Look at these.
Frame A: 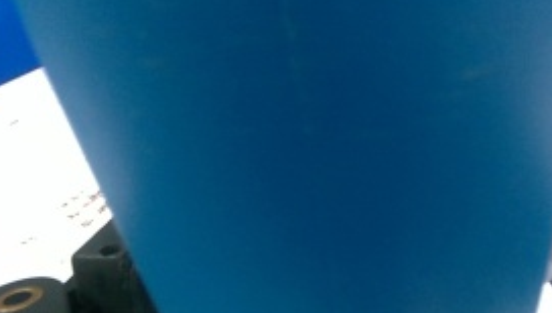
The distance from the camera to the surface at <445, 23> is 3 centimetres.
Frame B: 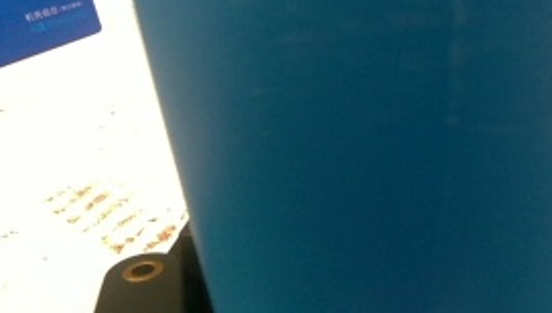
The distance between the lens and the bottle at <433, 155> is 4 centimetres.
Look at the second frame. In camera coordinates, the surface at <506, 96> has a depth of 4 centimetres.
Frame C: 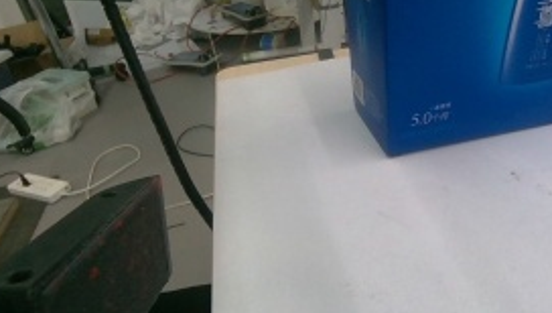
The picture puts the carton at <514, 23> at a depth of 31 centimetres.
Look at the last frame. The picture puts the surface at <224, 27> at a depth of 262 centimetres.
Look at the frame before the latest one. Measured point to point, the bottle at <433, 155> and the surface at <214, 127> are 2 centimetres apart.
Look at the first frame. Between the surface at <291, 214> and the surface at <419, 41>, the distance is 2 centimetres.
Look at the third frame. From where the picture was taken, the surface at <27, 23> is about 291 centimetres away.
